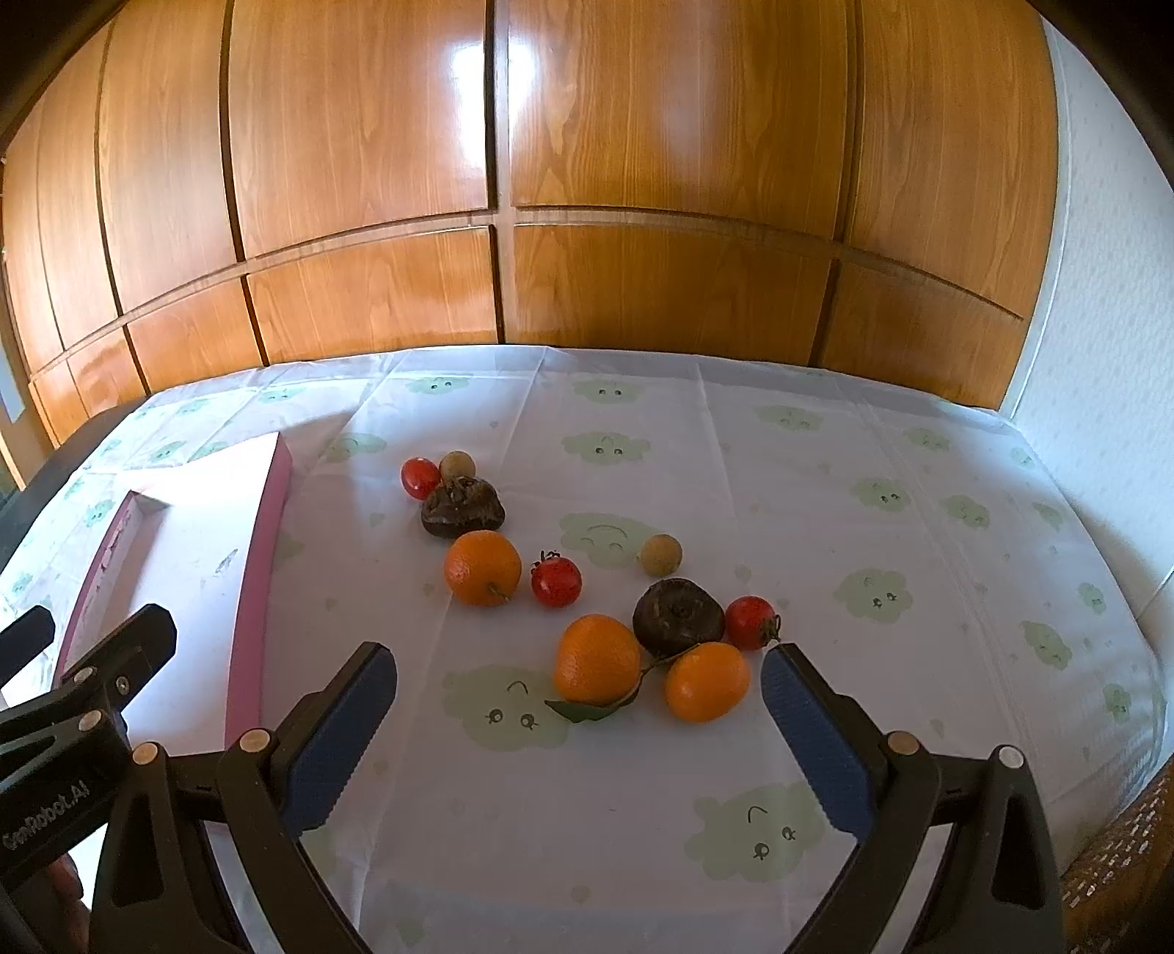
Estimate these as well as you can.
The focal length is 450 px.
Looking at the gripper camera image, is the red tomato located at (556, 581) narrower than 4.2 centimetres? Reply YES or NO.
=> YES
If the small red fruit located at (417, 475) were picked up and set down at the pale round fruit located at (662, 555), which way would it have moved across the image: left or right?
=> right
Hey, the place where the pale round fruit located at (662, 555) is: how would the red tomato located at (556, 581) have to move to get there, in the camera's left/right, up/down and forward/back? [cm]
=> 5.7 centimetres right, 1.2 centimetres up, 1.6 centimetres forward
